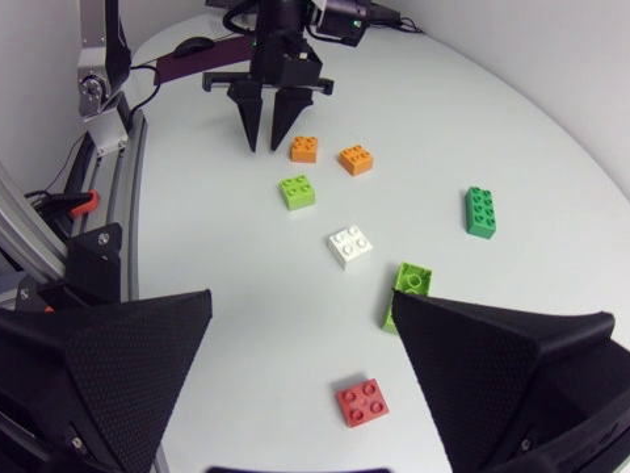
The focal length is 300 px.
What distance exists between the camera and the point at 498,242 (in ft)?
1.012

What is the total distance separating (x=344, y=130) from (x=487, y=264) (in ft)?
0.905

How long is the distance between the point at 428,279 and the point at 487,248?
0.107 metres

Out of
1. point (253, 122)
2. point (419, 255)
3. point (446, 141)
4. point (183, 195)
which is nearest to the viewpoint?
point (419, 255)

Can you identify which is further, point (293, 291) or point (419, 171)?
point (419, 171)

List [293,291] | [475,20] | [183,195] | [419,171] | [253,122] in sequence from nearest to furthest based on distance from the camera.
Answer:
[293,291], [253,122], [183,195], [419,171], [475,20]

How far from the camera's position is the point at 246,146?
1.322 feet

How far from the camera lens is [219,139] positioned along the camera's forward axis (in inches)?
16.32

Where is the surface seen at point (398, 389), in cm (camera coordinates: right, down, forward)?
(7.0, 12.9, 22.1)

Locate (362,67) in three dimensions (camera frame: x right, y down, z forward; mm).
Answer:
(109, -372, 582)

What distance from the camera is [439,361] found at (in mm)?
79

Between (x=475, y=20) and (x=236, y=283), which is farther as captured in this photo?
(x=475, y=20)

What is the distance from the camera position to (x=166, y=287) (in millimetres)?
273

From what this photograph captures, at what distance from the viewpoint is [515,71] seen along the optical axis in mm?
575

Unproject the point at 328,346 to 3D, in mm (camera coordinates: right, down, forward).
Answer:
(12, 94, 245)

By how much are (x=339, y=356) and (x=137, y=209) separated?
0.291m

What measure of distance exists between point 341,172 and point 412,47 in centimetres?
62.3

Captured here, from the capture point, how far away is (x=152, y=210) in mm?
333

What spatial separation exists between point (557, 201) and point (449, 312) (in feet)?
1.468

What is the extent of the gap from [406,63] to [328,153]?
0.429 m

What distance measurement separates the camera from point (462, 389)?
66mm

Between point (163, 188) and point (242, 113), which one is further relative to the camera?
point (163, 188)

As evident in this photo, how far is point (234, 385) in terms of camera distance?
222mm
